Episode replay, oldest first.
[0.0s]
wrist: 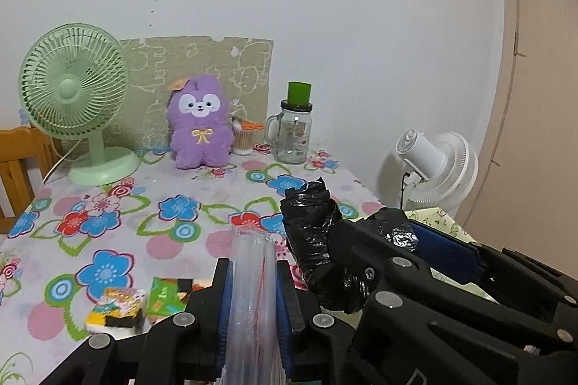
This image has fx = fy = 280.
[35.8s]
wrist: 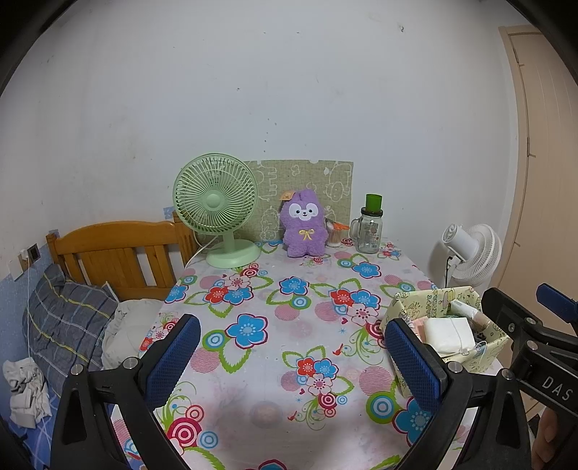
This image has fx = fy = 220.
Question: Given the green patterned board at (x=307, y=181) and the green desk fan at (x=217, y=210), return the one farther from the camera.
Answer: the green patterned board

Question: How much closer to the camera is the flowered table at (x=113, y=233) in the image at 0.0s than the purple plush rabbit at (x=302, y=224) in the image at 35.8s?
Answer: 28.0 cm

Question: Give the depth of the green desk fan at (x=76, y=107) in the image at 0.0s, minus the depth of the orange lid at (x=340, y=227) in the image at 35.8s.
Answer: -32.1 cm

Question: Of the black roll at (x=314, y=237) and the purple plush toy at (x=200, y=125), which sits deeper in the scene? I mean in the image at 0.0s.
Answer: the purple plush toy

